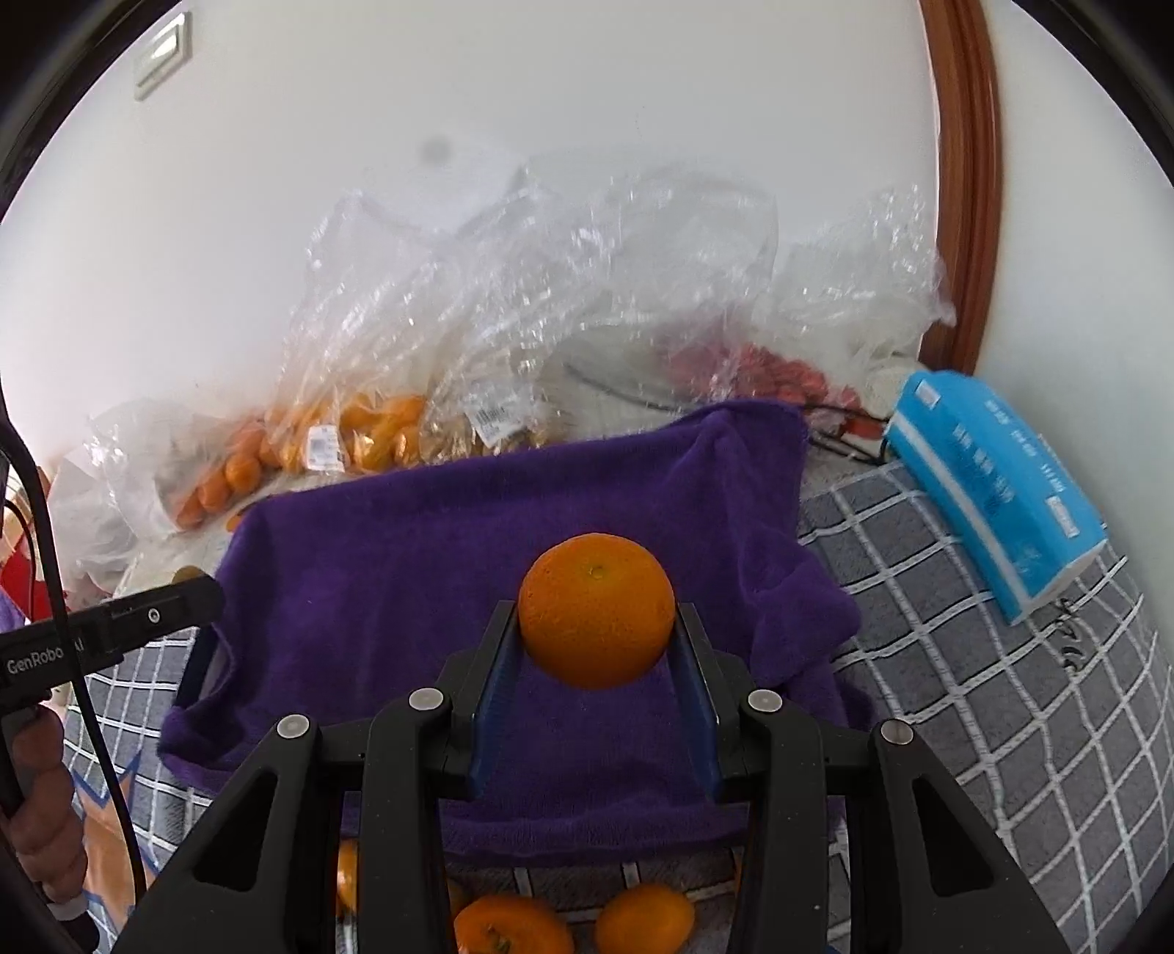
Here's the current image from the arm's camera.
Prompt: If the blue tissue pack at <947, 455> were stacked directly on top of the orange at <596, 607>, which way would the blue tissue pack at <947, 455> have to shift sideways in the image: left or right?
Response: Left

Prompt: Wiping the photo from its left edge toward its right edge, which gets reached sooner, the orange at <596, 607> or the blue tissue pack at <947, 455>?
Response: The orange

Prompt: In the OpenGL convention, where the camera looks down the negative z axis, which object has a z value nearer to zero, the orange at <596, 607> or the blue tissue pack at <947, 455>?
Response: The orange

